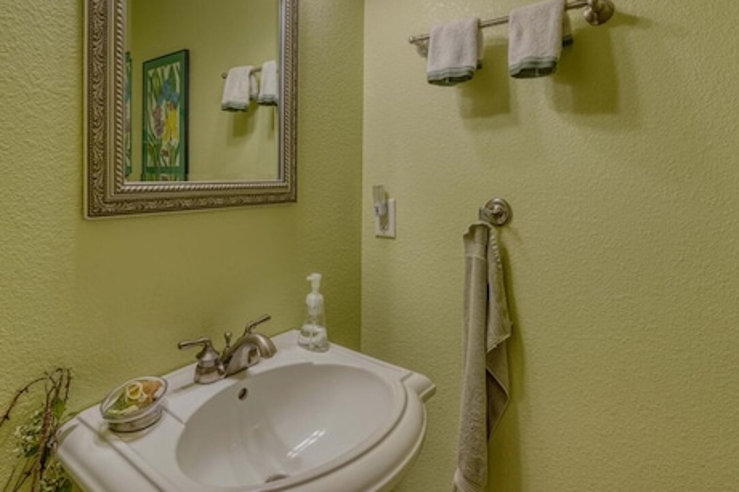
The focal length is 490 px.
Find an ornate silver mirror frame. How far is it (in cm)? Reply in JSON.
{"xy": [111, 55], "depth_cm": 95.9}
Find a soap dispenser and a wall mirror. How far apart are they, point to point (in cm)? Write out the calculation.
Soap dispenser: at (314, 319), depth ~ 128.8 cm
Wall mirror: at (181, 61), depth ~ 110.1 cm
Difference in the image plane ~ 69.9 cm
Depth difference = 128.8 - 110.1 = 18.7 cm
Total distance = sqrt(difference in the image plane**2 + depth difference**2) = sqrt(69.9**2 + 18.7**2) = 72.4 cm
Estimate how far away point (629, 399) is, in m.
1.12
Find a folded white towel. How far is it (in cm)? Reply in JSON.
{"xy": [537, 37], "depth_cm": 111.0}
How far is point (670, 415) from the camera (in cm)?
107.7
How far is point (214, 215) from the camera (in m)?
1.15
